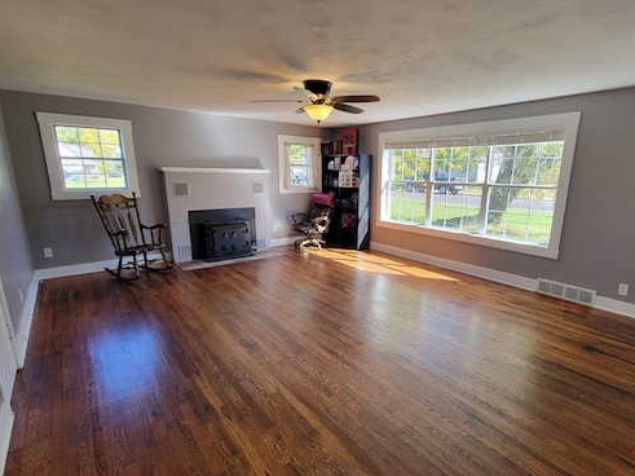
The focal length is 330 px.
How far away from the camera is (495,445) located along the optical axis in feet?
5.54

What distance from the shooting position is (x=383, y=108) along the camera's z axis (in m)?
4.51

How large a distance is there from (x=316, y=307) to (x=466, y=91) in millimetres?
2839

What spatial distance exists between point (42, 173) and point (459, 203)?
5.66 m

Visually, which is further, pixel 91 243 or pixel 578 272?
pixel 91 243

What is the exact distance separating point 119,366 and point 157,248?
103 inches

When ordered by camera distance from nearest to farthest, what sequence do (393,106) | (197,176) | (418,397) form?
(418,397) → (393,106) → (197,176)

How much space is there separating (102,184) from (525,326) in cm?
565

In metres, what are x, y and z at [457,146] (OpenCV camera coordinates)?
(2.09, -1.34, 4.72)

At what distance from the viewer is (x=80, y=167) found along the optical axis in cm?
484

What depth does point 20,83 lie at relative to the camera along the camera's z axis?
3956 mm

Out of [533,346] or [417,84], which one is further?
[417,84]

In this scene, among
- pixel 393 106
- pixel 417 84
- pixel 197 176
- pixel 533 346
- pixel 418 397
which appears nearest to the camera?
pixel 418 397

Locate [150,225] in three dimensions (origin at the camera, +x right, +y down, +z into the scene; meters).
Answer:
(-2.52, -0.17, 5.36)

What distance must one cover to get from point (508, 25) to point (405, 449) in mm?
2506

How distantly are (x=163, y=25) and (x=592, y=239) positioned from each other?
441 centimetres

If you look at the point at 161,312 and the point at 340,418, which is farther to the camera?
the point at 161,312

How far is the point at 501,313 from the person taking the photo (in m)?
3.32

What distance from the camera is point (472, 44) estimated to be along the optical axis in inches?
87.0

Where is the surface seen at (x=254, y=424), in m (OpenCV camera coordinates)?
(-0.36, 1.10, 1.94)

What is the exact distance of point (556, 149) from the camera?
144 inches

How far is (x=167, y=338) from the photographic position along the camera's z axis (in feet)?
9.85

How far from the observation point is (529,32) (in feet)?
6.47
